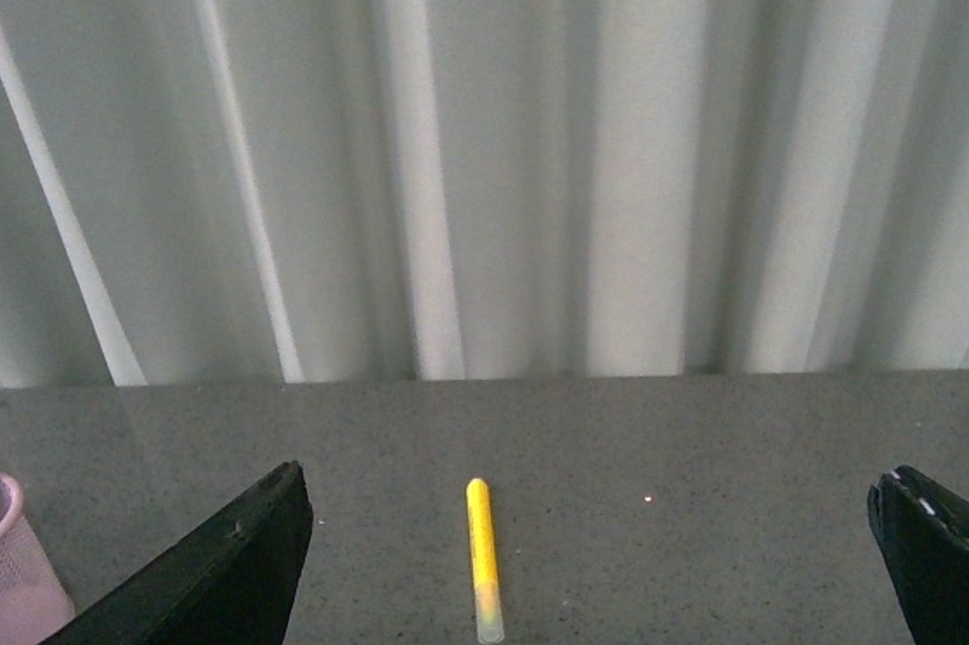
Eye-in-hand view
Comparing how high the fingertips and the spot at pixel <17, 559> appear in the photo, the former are higher.
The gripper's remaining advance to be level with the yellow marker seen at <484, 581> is 22 centimeters.
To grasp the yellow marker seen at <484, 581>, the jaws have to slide left.
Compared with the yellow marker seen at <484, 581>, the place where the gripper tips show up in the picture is higher.
